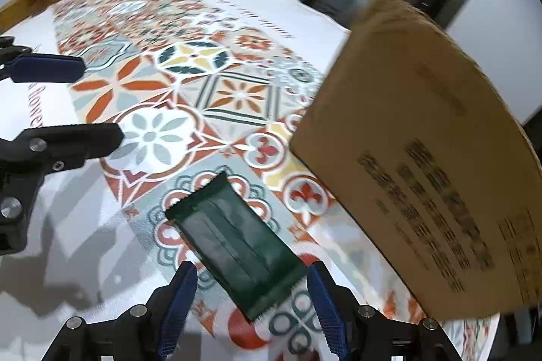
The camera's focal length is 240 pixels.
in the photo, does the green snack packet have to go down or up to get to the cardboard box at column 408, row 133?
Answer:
Up.
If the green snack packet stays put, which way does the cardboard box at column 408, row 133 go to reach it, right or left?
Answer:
Left.
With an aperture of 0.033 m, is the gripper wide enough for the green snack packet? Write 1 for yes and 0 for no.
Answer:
0
